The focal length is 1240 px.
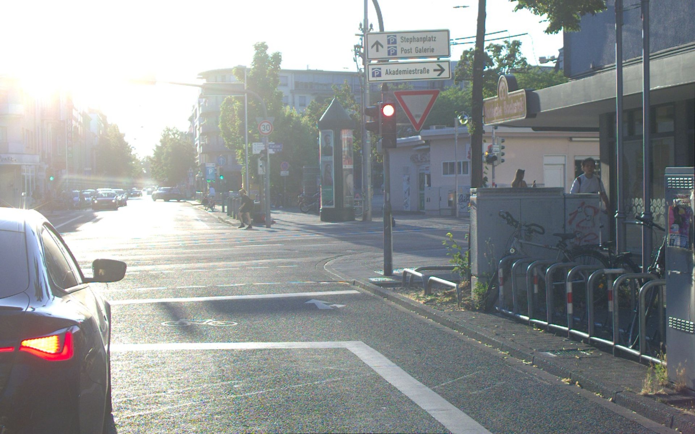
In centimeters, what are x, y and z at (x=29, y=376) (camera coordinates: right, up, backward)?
(-121, -63, -476)

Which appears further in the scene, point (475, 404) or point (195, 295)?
point (195, 295)

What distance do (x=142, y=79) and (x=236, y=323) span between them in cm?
3395

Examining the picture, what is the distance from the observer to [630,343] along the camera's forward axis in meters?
10.9

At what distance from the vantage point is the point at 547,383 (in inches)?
399

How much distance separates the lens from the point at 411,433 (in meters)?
8.02

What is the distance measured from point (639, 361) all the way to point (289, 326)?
4853 millimetres

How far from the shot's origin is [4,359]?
184 inches

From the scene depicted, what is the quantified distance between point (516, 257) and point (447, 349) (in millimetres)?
2867

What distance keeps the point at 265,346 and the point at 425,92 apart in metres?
10.4

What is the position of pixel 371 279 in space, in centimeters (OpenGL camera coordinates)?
(45, -114, -2115)

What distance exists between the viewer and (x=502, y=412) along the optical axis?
28.9ft

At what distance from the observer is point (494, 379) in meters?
10.4

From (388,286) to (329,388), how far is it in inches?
379

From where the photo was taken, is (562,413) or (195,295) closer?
(562,413)

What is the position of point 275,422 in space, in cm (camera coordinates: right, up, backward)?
(-47, -142, -842)

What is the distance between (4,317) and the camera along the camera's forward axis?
4.82 metres

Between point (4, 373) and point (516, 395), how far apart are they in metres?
5.52

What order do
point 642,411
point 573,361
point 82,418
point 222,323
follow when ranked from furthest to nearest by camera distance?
point 222,323 > point 573,361 > point 642,411 > point 82,418

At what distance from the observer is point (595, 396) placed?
960 centimetres

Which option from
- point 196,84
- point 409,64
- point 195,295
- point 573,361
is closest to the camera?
point 573,361

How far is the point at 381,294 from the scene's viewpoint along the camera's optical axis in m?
18.8
